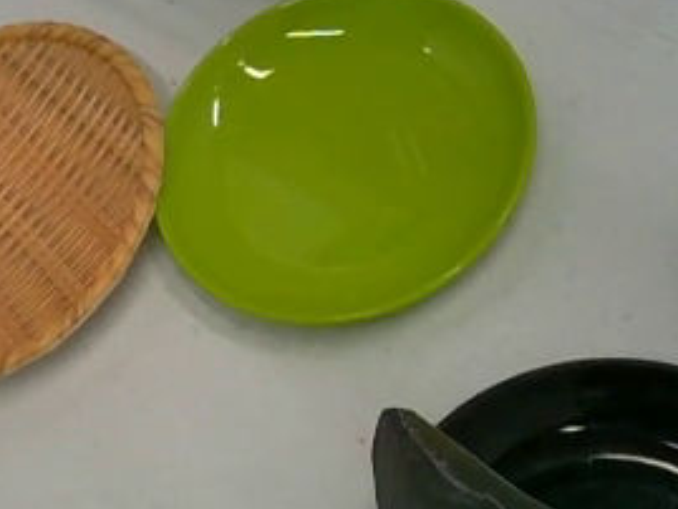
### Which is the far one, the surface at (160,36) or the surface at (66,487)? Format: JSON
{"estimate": "surface at (160,36)"}

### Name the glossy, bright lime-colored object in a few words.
A round green plate

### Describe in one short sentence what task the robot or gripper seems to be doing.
It seems to be handling or arranging dishes on a pale tabletop.

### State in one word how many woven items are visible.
One

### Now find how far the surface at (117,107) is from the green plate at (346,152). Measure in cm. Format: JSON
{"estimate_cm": 10.3}

